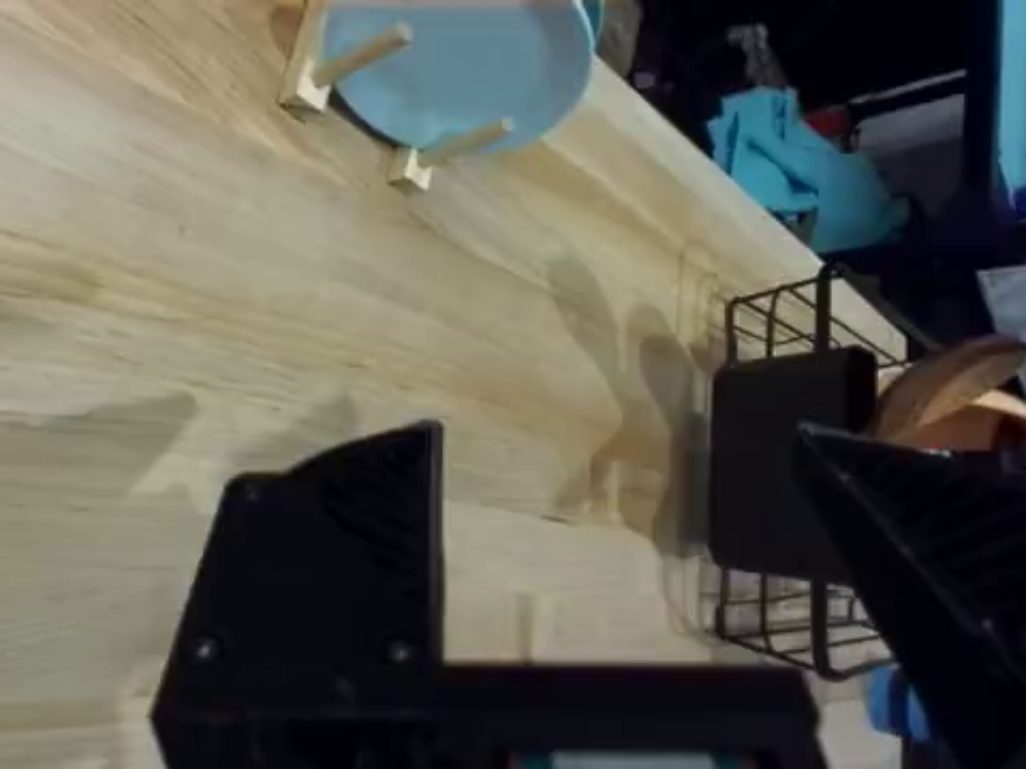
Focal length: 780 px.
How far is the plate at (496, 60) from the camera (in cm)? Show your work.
Real span ≈ 10.5 cm
Opposite edges: (349, 75), (588, 75)
Span in the image = 588 − 349 = 239 px
Depth = focal length × real span / span in the image = 780 × 10.5 / 239 = 34.3 cm
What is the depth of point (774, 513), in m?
0.502
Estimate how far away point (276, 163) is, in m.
0.345
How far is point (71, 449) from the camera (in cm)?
27.7
